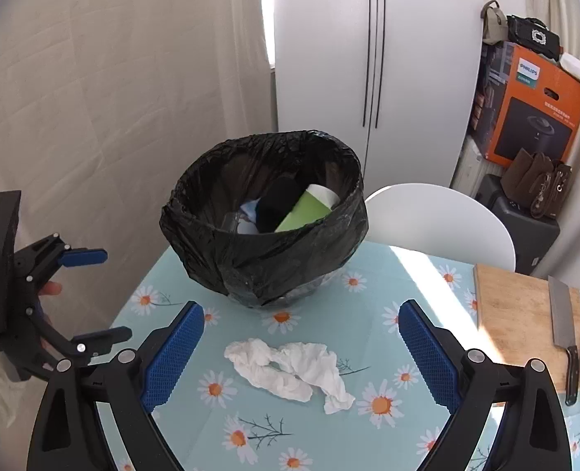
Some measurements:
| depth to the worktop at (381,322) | 34.5 cm |
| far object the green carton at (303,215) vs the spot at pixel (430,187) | the spot at pixel (430,187) |
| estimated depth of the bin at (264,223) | 37.6 cm |
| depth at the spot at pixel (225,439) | 23.6 cm |
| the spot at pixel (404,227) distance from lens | 49.3 cm |
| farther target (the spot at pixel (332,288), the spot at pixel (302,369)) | the spot at pixel (332,288) |
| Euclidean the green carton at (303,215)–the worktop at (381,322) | 19.7 cm |
